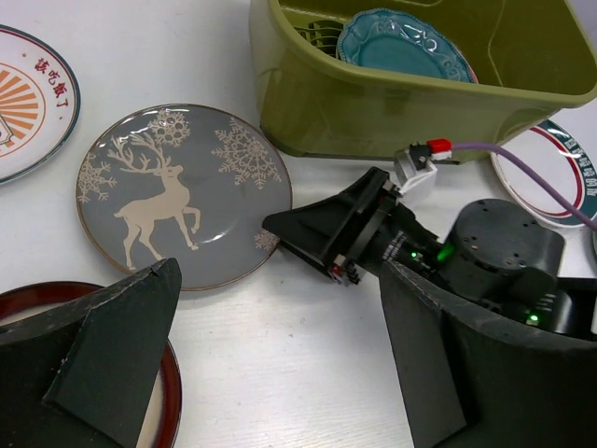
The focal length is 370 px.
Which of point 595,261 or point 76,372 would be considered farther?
point 595,261

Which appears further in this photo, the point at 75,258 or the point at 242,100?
the point at 242,100

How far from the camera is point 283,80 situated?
0.35m

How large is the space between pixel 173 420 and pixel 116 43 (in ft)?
1.40

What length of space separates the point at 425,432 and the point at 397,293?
42 millimetres

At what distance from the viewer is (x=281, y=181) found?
1.362ft

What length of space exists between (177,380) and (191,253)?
0.12 m

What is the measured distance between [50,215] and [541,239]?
0.41 meters

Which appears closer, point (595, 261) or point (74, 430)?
point (74, 430)

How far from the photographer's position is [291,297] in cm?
38.5

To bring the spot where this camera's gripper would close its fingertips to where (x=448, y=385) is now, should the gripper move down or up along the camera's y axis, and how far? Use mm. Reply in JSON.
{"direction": "down", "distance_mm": 20}

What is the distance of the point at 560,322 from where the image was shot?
259 millimetres

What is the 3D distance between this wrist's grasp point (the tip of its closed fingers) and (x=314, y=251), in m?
0.18

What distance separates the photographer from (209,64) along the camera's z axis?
46.8 cm

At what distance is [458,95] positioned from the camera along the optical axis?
1.093 ft

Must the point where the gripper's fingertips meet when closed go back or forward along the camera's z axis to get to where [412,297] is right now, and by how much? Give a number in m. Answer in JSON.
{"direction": "back", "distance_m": 0.041}

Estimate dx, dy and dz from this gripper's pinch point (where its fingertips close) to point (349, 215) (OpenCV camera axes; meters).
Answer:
(0.056, -0.028, 0.172)

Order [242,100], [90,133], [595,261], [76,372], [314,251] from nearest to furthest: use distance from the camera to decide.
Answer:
[76,372], [314,251], [90,133], [242,100], [595,261]

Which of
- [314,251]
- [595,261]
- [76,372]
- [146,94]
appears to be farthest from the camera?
[595,261]

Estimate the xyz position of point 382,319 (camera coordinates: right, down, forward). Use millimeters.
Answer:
(101, 102, 404)

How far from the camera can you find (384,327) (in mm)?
402

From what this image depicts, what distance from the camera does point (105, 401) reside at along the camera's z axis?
0.09 meters

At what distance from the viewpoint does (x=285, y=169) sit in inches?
16.54

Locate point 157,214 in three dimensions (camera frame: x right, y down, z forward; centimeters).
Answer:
(-13.8, -1.4, 37.4)

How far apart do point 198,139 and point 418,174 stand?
0.24 m

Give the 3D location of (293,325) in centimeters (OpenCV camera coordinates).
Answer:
(0.2, 10.0, 37.5)

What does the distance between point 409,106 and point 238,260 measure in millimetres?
226
